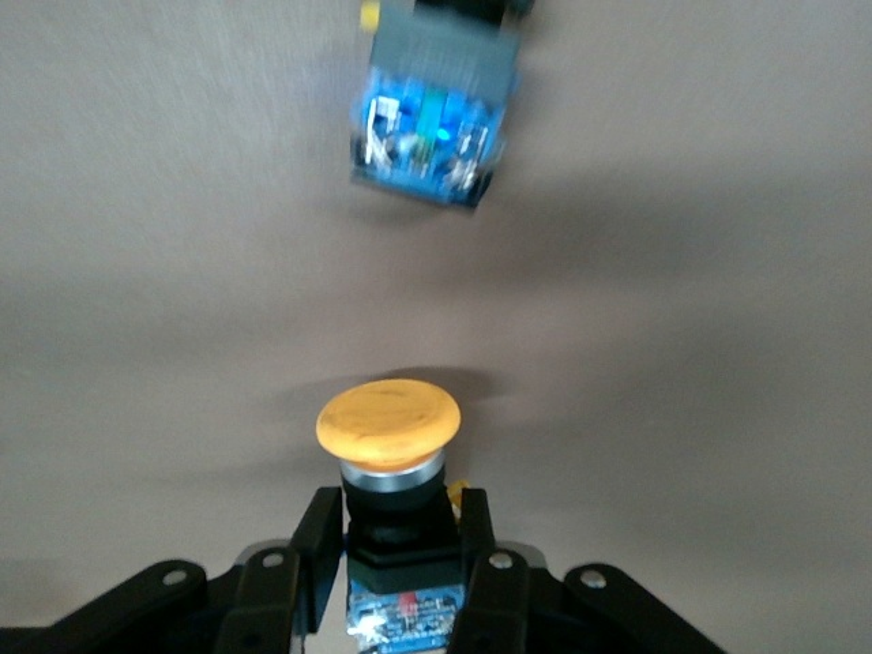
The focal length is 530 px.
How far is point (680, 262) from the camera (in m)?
0.161
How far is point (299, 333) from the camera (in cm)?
17.1
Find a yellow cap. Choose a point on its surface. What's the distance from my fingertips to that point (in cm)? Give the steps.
Where the fingertips would meet: at (404, 521), depth ≈ 16.4 cm
Yellow cap: at (386, 425), depth ≈ 13.9 cm
Ahead = object depth - fingertip depth = 13.9 - 16.4 = -2.5 cm
Right of the fingertips ≈ -0.3 cm
Down from the fingertips ≈ -3.4 cm
Distance = √(ahead² + right² + down²) = √((-2.5)² + (-0.3)² + (-3.4)²) = 4.2 cm
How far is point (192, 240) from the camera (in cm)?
16.2
